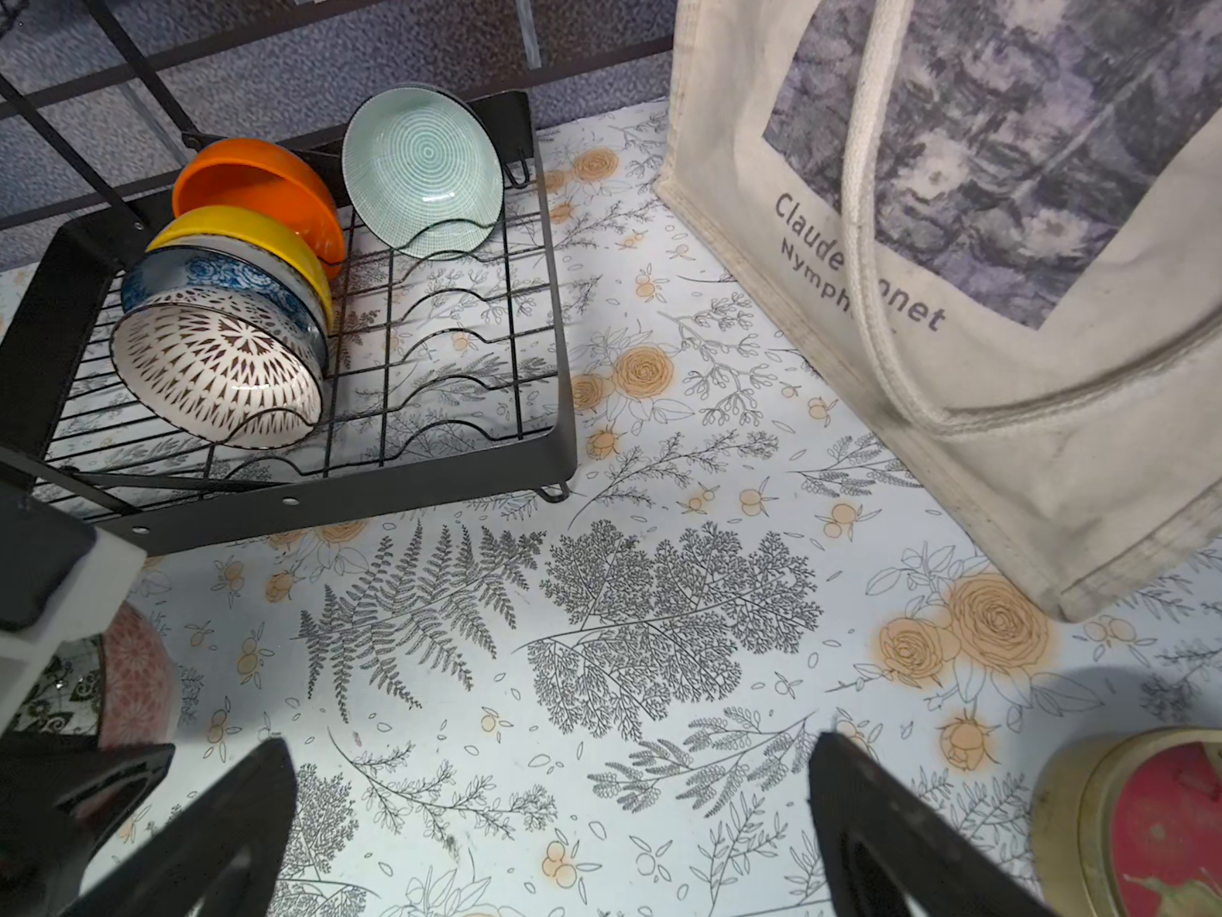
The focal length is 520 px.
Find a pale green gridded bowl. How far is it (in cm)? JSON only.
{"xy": [419, 149], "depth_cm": 38.1}
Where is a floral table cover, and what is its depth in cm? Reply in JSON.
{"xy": [548, 692], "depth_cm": 27.3}
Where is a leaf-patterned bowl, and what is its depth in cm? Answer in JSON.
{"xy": [212, 356], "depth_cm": 34.9}
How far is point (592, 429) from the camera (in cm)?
33.5
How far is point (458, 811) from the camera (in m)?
0.258
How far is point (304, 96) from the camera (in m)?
0.477
